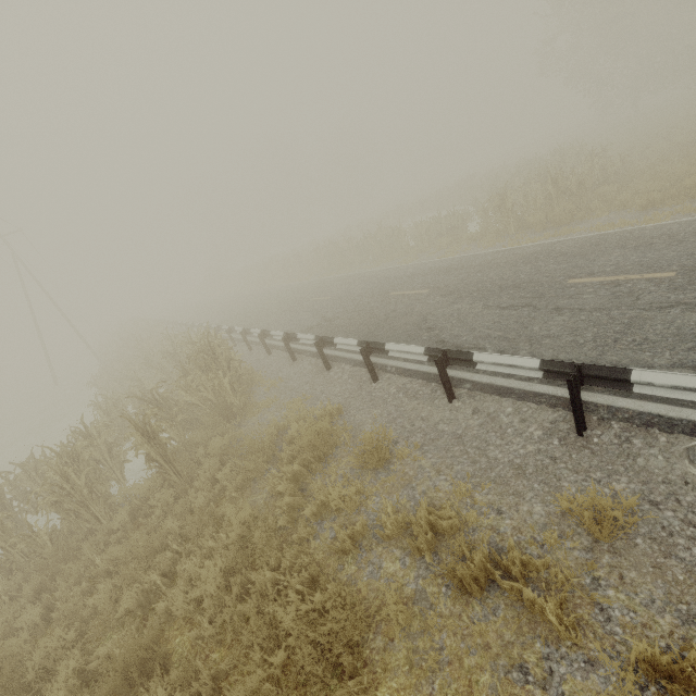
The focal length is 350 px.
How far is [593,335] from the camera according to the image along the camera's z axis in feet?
18.7

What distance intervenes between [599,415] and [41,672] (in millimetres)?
7738

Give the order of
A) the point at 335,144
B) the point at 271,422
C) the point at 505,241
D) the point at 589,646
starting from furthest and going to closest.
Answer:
the point at 335,144 → the point at 505,241 → the point at 271,422 → the point at 589,646

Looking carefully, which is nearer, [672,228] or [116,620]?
[116,620]

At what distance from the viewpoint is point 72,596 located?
5508 millimetres

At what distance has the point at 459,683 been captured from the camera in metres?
2.84

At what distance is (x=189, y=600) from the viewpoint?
452 centimetres

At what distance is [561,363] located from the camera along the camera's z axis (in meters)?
4.38

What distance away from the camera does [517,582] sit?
3.25 metres

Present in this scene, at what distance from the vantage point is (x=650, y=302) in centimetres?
579

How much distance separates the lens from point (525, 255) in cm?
1053

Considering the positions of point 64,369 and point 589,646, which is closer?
point 589,646

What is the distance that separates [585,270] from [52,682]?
1107cm

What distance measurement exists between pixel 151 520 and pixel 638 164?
22.0 metres

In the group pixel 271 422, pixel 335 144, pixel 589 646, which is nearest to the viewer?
pixel 589 646

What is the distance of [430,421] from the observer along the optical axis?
5.79m

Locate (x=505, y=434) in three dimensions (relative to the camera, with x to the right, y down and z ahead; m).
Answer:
(2.21, 1.22, 4.89)

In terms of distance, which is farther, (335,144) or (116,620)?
(335,144)

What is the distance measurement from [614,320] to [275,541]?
6.28 m
